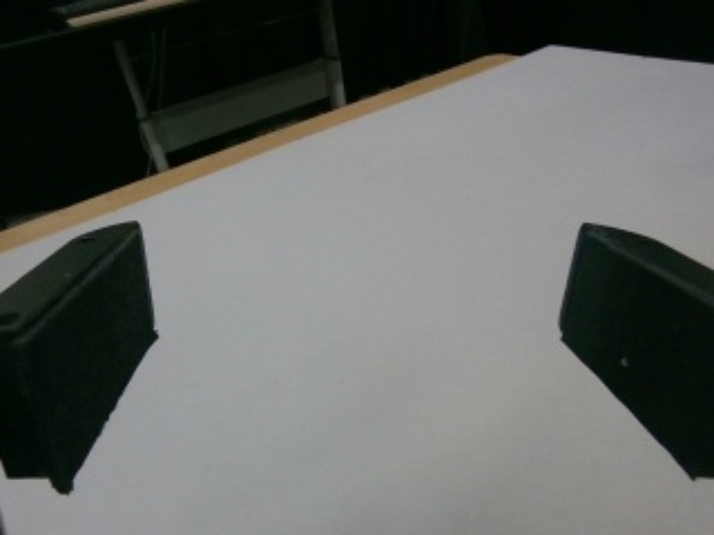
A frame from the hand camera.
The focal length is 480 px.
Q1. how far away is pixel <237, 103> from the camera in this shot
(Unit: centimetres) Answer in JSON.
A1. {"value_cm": 159.9}

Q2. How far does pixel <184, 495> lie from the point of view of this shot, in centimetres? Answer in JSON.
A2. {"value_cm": 19.6}

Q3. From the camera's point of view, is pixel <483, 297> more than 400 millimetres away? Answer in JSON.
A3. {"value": false}

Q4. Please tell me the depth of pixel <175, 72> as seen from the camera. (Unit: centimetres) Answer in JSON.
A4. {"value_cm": 178.1}

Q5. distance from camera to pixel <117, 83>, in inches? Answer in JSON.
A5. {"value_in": 66.7}

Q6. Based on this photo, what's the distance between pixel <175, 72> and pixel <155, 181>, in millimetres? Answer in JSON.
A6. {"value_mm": 1495}

